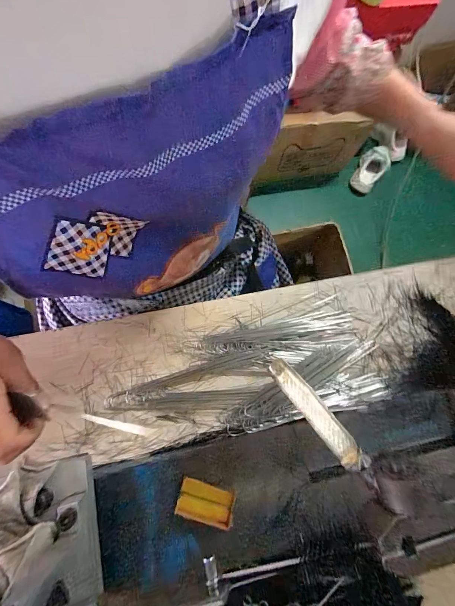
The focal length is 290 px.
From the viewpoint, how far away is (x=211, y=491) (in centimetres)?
28.2

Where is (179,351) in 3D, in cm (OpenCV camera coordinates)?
(-6.0, 5.9, 35.9)

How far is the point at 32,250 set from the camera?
191 millimetres

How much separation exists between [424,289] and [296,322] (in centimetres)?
19.0

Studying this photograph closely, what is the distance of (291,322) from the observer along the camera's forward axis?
1.234ft

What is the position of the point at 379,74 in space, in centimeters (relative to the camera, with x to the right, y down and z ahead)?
(18.5, -28.1, 36.0)

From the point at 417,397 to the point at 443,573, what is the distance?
6.94 inches

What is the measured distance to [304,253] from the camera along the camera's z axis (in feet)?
3.452

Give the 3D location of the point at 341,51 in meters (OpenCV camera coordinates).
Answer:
(0.132, -0.293, 0.340)

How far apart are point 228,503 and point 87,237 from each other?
0.266 meters

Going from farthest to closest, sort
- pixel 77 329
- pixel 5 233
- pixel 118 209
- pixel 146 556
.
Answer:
pixel 77 329 → pixel 146 556 → pixel 118 209 → pixel 5 233

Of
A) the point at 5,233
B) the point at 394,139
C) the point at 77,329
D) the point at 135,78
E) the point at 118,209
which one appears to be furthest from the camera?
the point at 394,139

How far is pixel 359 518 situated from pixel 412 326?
23.7 cm

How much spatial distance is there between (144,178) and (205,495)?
0.281m

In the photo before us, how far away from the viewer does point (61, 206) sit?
18.1 cm

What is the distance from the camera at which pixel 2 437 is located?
21.6 cm

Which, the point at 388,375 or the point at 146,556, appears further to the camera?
the point at 388,375

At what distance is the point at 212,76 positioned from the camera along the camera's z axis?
0.166 meters

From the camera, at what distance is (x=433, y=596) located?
330 millimetres

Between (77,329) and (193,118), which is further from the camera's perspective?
(77,329)

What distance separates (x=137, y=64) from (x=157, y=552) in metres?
0.382

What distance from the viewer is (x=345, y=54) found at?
0.339m

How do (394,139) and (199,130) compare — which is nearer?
(199,130)
